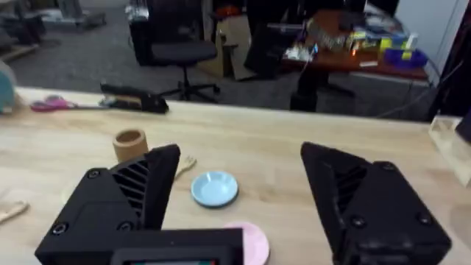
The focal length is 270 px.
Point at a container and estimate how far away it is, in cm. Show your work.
Location: (131, 143)
Edges: (114, 149), (145, 138)
Apparent span = sqrt((145 - 114)^2 + (149 - 138)^2) = 33 px
True span: about 5.6 cm
Distance = focal length * true span / apparent span = 270 * 5.6 / 33 = 45.8 cm
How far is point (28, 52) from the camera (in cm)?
375.0
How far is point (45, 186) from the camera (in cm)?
47.2
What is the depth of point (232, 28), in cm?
291.0
